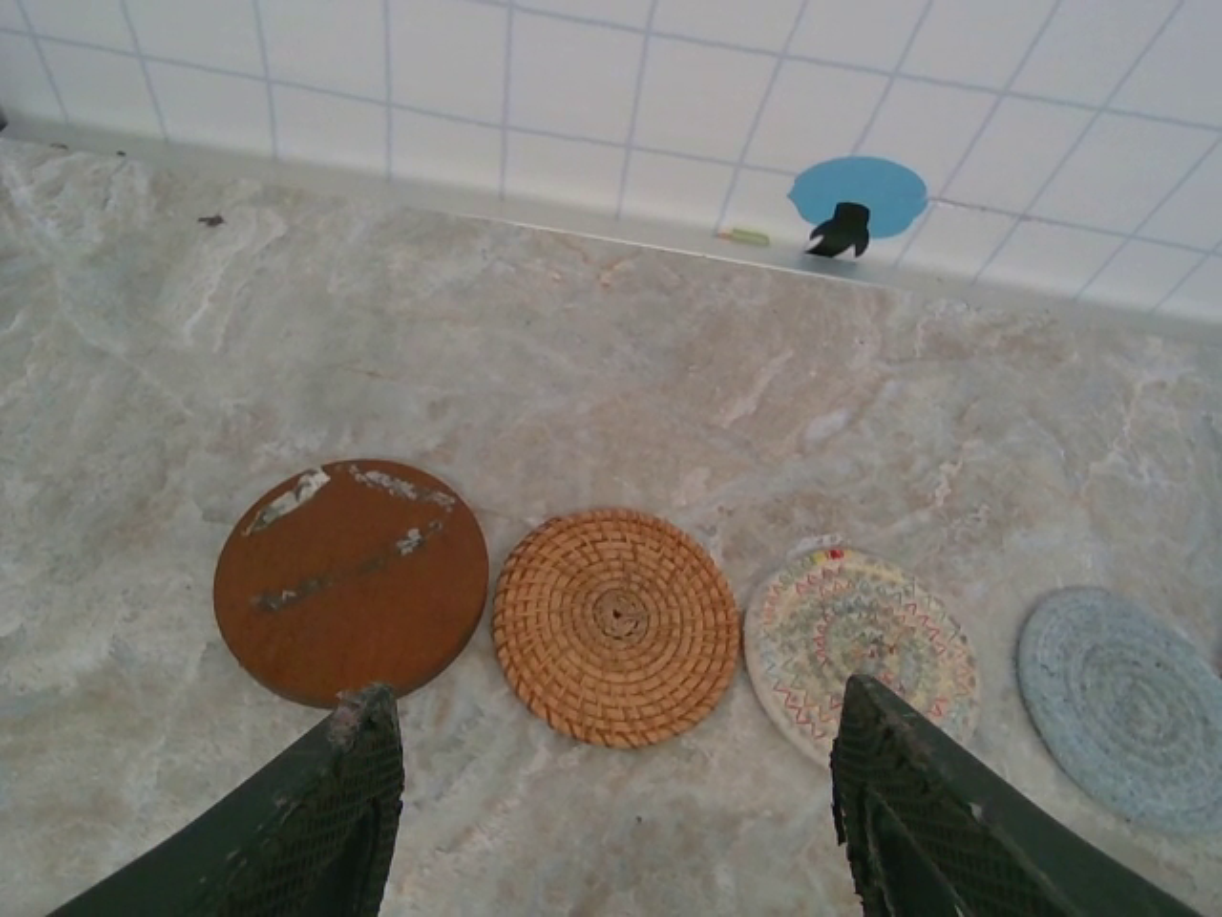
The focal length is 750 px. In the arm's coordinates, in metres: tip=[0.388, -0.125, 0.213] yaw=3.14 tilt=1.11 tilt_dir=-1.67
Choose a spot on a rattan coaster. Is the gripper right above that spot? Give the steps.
Rattan coaster: pixel (615, 625)
Where the gripper would land: (513, 893)
Gap right in the picture ≈ 0.037 m
Gap up in the picture ≈ 0.101 m
Picture right, in the arm's axes = (cos(yaw), sin(yaw)) = (cos(3.14), sin(3.14)) = (-1.000, 0.002)
Picture up, in the arm's axes = (-sin(yaw), cos(yaw)) = (-0.002, -1.000)
Move = gap right · picture right + gap up · picture up = 0.037 · (-1.000, 0.002) + 0.101 · (-0.002, -1.000) = (-0.037, -0.101) m
Goal = tip + move = (0.388, -0.125) + (-0.037, -0.101) = (0.351, -0.226) m
Distance to move = √((-0.037)² + (-0.101)²) = 0.108 m
Lined up (within 0.02 m)? 0.108 ≥ 0.02, so no
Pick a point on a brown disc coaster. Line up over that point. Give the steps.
Brown disc coaster: pixel (350, 579)
Where the gripper would land: (513, 893)
Gap right in the picture ≈ -0.075 m
Gap up in the picture ≈ 0.111 m
Picture right, in the arm's axes = (cos(yaw), sin(yaw)) = (cos(3.14), sin(3.14)) = (-1.000, 0.002)
Picture up, in the arm's axes = (-sin(yaw), cos(yaw)) = (-0.002, -1.000)
Move = gap right · picture right + gap up · picture up = -0.075 · (-1.000, 0.002) + 0.111 · (-0.002, -1.000) = (0.075, -0.111) m
Goal = tip + move = (0.388, -0.125) + (0.075, -0.111) = (0.463, -0.236) m
Distance to move = √(0.075² + (-0.111)²) = 0.134 m
Lined up before moving (within 0.02 m)? 0.134 ≥ 0.02, so no
